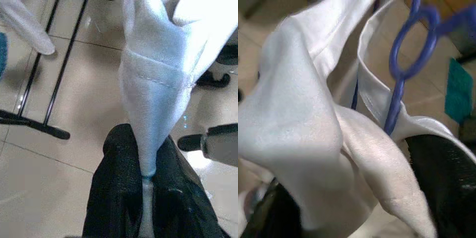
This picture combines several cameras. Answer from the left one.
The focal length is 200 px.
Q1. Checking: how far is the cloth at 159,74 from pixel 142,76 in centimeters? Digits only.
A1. 0.5

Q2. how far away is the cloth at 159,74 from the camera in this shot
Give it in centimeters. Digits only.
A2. 5.9

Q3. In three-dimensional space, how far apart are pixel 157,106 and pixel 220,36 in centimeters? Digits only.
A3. 4.2

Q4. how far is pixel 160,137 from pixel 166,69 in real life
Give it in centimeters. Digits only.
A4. 2.2

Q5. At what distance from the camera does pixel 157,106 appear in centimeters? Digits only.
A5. 6.0

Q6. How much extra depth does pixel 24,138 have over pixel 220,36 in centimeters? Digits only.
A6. 81.5

